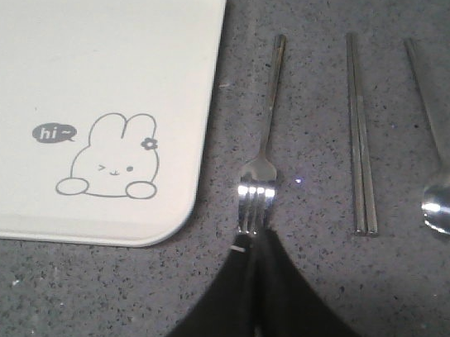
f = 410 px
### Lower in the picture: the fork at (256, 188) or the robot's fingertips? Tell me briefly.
In the picture, the robot's fingertips appear lower than the fork at (256, 188).

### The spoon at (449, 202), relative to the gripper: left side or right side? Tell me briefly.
Right.

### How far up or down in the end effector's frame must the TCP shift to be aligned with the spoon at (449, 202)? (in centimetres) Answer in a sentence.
The gripper should go 5.5 cm down.

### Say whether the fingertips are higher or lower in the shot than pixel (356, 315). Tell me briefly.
In the shot, the fingertips appear higher than pixel (356, 315).

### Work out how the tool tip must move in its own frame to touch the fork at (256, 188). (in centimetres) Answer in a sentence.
Go 0.1 cm right, 5.0 cm down and 15.3 cm forward.

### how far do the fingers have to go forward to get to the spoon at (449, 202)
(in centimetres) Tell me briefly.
14.5 cm more.

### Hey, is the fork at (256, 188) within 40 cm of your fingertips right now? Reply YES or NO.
YES.

